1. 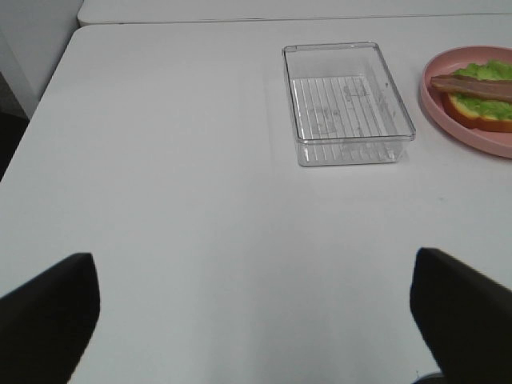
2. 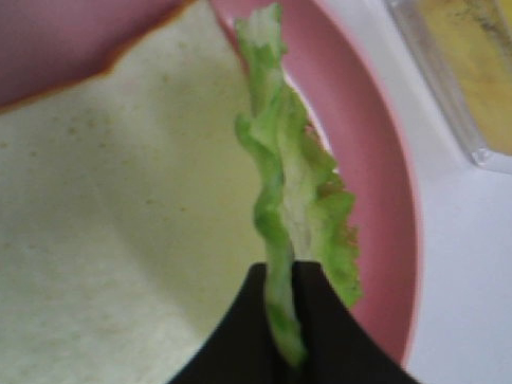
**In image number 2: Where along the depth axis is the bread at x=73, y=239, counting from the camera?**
5.4 in

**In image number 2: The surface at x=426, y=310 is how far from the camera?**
9.4 in

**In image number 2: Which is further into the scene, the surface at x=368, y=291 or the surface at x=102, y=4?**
the surface at x=368, y=291

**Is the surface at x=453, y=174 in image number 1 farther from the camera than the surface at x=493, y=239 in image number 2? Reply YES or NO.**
YES

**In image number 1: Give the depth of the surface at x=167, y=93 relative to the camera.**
22.1 in

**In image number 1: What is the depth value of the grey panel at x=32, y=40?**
21.8 in

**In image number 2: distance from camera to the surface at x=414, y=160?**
9.0 in

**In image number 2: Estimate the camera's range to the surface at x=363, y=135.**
7.3 in

